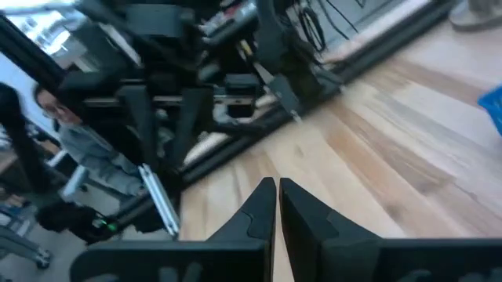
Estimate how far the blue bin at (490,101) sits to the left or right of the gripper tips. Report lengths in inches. 9.4in to the right
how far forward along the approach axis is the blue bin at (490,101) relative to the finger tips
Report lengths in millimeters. about 167mm
